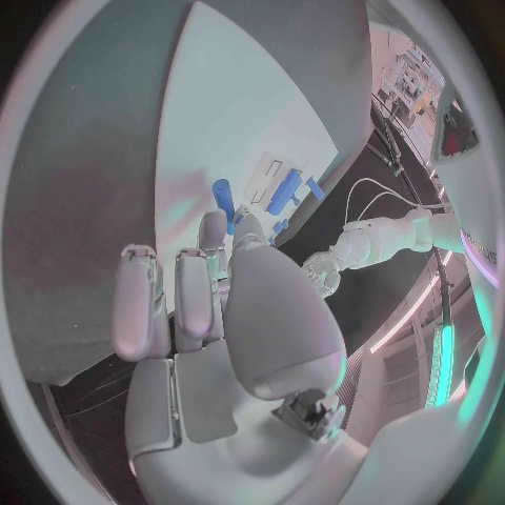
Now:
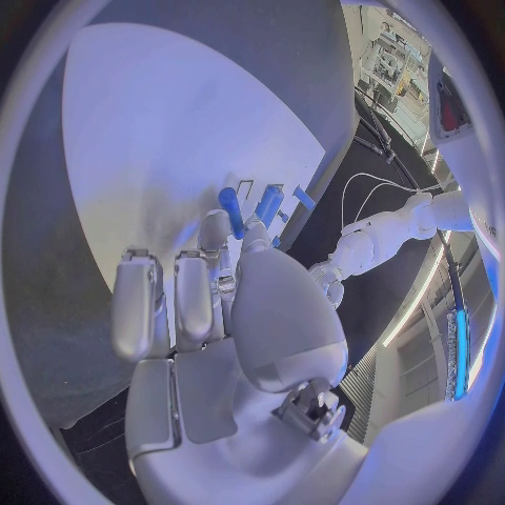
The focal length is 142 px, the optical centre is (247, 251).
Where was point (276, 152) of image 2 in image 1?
[300, 144]
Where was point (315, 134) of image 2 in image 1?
[331, 135]
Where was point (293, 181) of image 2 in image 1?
[308, 171]
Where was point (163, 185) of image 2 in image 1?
[225, 148]
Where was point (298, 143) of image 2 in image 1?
[317, 140]
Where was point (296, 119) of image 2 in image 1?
[319, 121]
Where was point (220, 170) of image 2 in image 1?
[261, 149]
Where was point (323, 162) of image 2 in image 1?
[335, 161]
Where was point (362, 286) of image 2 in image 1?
[357, 286]
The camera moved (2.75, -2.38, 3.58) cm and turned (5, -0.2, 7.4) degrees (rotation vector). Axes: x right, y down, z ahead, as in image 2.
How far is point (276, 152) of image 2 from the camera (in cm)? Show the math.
Match in image 1: (300, 144)
Lens distortion: too large to triangulate
Depth: about 14.6 cm
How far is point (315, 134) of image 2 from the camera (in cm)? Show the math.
Match in image 1: (331, 135)
Lens distortion: too large to triangulate
Depth: about 18.9 cm
